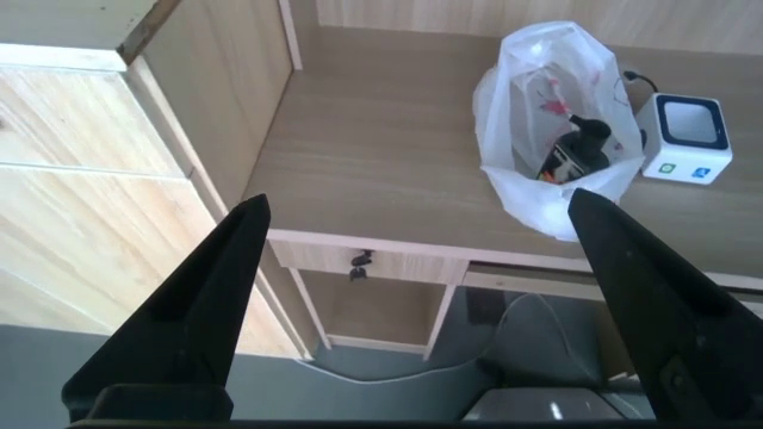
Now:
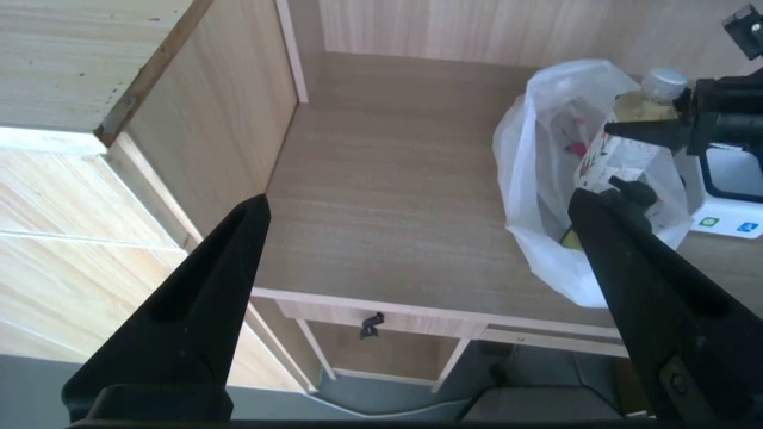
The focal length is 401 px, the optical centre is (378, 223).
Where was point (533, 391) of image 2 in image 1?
[520, 357]
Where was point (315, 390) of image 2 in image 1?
[311, 358]
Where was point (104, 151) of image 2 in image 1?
[124, 69]
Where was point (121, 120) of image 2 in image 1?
[138, 44]
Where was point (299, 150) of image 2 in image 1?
[294, 111]
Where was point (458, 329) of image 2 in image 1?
[442, 270]
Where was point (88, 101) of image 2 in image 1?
[110, 28]
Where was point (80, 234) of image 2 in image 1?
[96, 165]
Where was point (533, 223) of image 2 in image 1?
[506, 165]
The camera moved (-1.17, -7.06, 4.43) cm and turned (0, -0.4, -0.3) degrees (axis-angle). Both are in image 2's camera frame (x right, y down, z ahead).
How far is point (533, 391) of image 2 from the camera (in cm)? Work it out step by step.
In image 1: (520, 357)
Lens distortion: small
With the camera's turn undone = (520, 357) rotated by (0, 0.4, 0.3) degrees = (522, 358)
Parallax in y = 358 - 391 = -33 px
Pixels from centre = 358 - 223 = 135 px
Depth = (focal length * move down - pixels from centre * move ahead) / parallax = (401 * (-7.06) - 135 * 4.43) / (-33) = (-2831.06 - 598.05) / (-33) = -3429.11 / (-33) = 103.9 cm
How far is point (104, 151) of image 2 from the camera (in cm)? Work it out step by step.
In image 1: (124, 69)
Lens distortion: small
With the camera's turn undone = (124, 69) rotated by (0, 0.4, 0.3) degrees = (129, 68)
Parallax in y = 68 - 151 = -83 px
Pixels from centre = 68 - 223 = -155 px
Depth = (focal length * move down - pixels from centre * move ahead) / parallax = (401 * (-7.06) - (-155) * 4.43) / (-83) = (-2831.06 - (-686.65)) / (-83) = -2144.41 / (-83) = 25.8 cm
